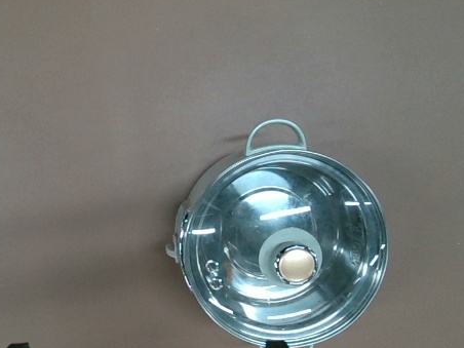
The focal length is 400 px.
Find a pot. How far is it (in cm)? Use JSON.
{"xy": [278, 247], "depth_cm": 43.1}
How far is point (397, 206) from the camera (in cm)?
58.7
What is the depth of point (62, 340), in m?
0.632
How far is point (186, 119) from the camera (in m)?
0.582
